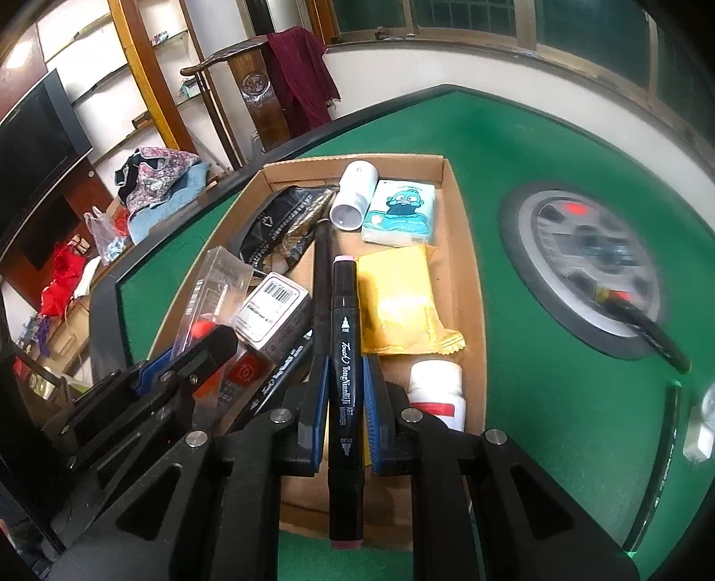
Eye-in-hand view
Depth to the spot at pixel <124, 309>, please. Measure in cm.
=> 24.3 centimetres.
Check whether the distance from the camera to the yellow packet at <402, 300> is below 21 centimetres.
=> Yes.
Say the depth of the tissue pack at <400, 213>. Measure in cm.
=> 20.8 centimetres.
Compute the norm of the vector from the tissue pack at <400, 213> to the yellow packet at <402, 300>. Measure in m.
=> 0.087 metres.
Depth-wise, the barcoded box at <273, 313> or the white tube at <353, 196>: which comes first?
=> The barcoded box.
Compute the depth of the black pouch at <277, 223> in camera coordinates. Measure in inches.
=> 8.2 inches.
